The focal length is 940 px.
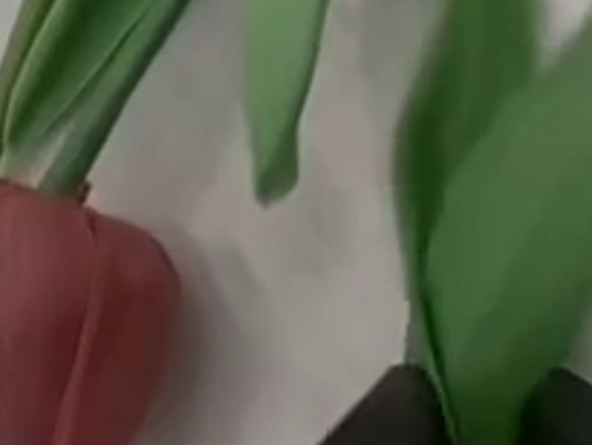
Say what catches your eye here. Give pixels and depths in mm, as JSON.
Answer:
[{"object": "green tulip leaf", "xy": [469, 394], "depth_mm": 97}]

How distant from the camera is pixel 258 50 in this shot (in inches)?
4.28

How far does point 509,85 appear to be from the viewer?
0.105 meters

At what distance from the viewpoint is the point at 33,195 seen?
112 millimetres

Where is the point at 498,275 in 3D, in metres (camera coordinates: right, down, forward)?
(0.022, 0.006, 0.100)

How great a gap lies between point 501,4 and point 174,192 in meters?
0.047

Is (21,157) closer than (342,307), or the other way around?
(342,307)

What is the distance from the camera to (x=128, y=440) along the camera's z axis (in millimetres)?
109

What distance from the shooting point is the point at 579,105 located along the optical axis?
99mm

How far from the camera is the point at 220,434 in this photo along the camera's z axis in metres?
0.114

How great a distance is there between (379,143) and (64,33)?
4.5 cm

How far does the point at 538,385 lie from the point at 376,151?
34 mm

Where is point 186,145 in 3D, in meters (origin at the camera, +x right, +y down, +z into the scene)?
(-0.014, -0.010, 0.122)

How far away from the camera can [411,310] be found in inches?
4.11

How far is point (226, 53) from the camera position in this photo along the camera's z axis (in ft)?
0.399

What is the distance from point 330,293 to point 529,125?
3.0 centimetres

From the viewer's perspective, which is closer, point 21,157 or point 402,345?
point 402,345
